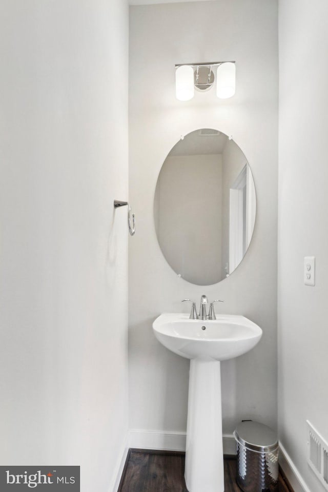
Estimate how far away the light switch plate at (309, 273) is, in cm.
132.3
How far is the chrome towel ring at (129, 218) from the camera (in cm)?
150.5
